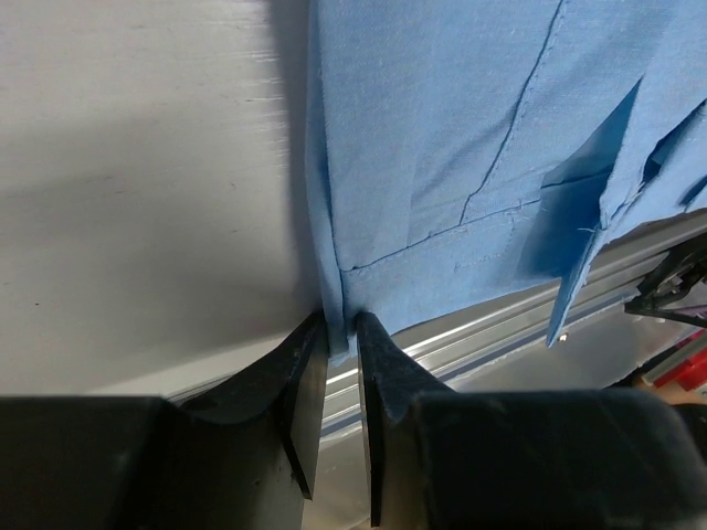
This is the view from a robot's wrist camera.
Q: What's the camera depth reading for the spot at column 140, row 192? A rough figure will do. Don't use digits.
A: Eight centimetres.
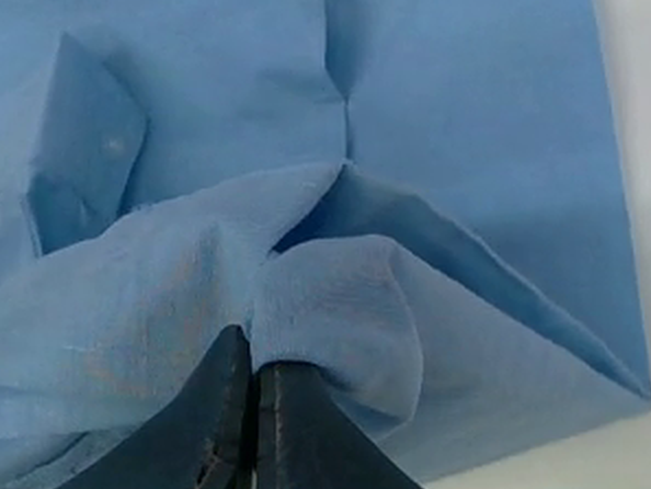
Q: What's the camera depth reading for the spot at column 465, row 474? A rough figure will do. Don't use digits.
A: Thirty centimetres.
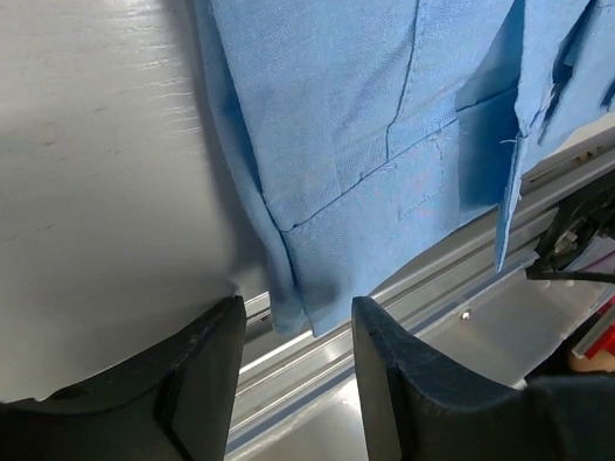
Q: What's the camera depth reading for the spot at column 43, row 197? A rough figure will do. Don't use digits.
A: Nine centimetres.
